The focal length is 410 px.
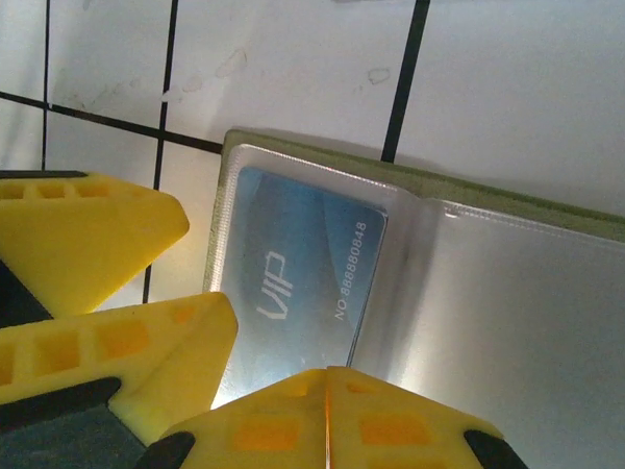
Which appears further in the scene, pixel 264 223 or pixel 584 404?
pixel 264 223

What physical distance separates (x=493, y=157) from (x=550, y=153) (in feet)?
0.040

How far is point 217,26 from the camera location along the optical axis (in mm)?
145

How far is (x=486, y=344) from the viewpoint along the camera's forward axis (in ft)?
0.322

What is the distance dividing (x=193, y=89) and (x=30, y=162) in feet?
0.463

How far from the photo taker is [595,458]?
0.087 m

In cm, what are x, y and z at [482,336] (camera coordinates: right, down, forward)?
(4.1, 2.5, 9.8)

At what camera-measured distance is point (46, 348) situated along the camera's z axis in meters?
0.084

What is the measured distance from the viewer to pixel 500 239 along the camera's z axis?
0.309 feet

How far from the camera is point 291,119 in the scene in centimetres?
13.1

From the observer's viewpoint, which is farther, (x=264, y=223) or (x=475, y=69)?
(x=264, y=223)

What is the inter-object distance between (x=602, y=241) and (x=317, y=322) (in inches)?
2.87

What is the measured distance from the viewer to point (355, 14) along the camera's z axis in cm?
11.5

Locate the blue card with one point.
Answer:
[297, 265]

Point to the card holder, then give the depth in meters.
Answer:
(504, 196), 0.096 meters

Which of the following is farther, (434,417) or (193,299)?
(193,299)

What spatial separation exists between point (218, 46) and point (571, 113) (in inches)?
4.47

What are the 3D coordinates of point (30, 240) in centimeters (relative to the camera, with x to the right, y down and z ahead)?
(-8.5, 0.2, 12.3)

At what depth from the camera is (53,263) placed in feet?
0.423
